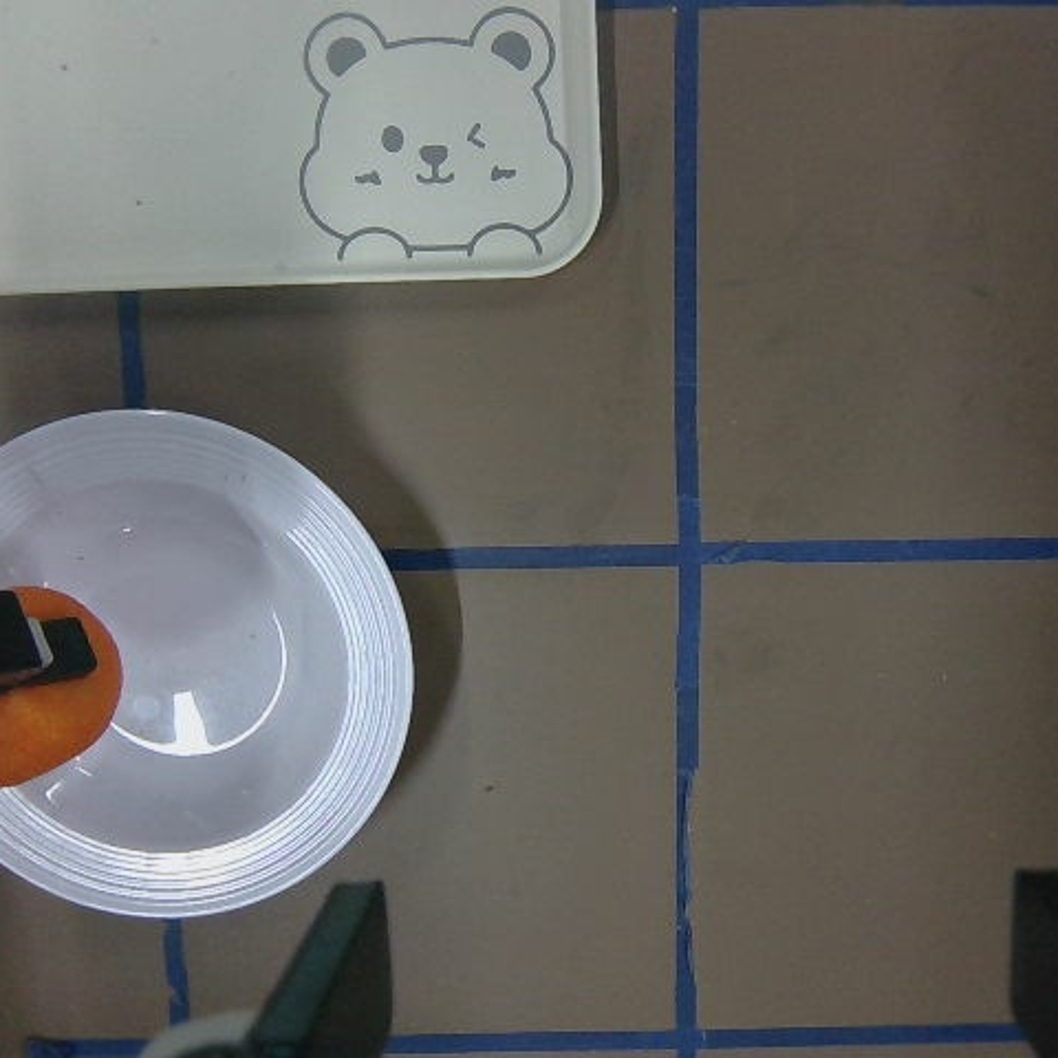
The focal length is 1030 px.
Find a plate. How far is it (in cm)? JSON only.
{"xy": [243, 594], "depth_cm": 45.9}
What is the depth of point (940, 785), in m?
0.48
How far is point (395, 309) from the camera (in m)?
0.45
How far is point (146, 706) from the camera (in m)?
0.47
